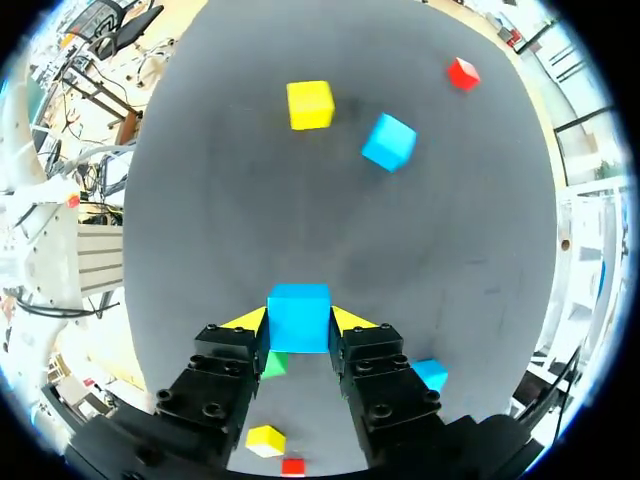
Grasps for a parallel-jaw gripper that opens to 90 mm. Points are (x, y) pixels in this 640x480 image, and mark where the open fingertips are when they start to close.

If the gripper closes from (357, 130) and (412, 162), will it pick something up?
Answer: Yes

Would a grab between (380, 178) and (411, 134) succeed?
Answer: Yes

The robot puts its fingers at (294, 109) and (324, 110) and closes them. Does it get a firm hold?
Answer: No

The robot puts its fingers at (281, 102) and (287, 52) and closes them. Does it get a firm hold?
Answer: No

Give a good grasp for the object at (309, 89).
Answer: [[276, 111], [342, 108]]

